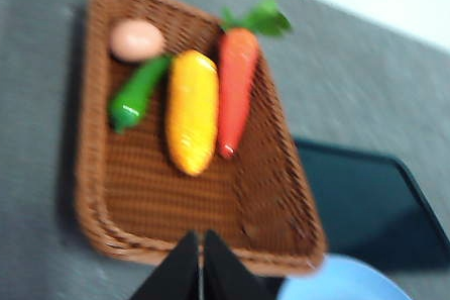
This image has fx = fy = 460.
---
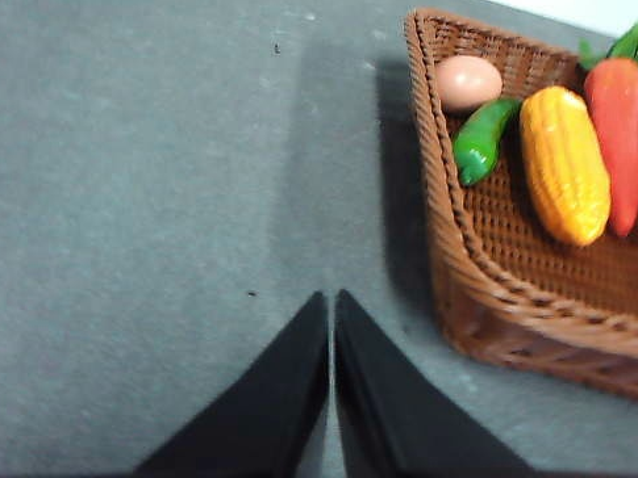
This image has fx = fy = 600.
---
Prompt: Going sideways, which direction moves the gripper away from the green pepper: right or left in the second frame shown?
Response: left

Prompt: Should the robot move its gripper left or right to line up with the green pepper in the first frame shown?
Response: left

